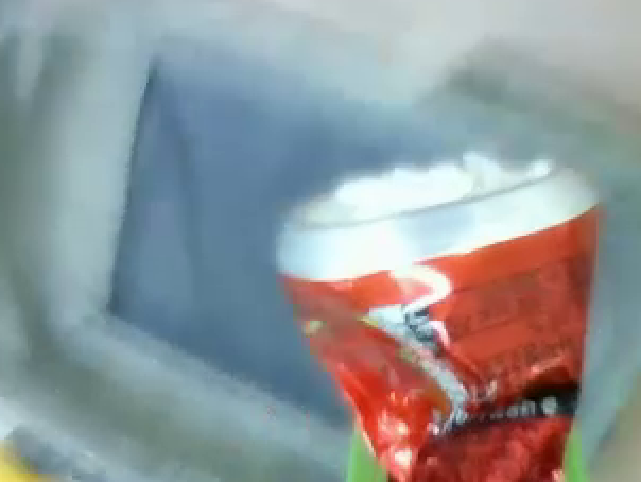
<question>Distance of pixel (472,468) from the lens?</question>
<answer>10.9cm</answer>
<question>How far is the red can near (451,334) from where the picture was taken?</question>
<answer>10.6cm</answer>
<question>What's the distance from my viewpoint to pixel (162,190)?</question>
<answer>38.1cm</answer>
